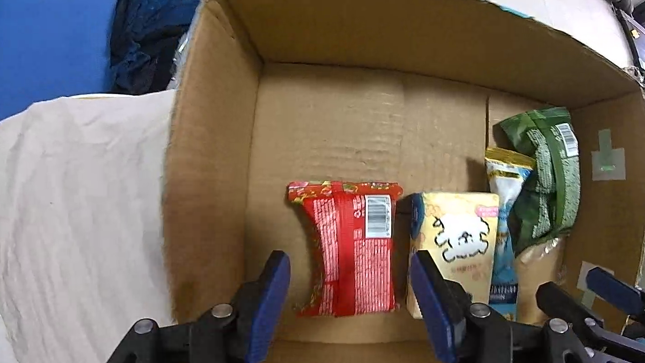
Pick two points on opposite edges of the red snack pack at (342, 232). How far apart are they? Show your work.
Physical size ≈ 9.7 cm
Opposite edges: (341, 317), (344, 182)
Size in pixels = √((344 - 341)² + (317 - 182)²) = 135 px
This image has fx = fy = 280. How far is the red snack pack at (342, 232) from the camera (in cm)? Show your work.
Depth = focal length × physical size / size in pixels = 280 × 9.7 / 135 = 20.1 cm
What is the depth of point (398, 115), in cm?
21.8
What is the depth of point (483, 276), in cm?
18.0
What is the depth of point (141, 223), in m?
0.208
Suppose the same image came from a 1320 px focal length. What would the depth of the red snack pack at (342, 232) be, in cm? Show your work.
Depth = focal length × physical size / size in pixels = 1320 × 9.7 / 135 = 94.8 cm
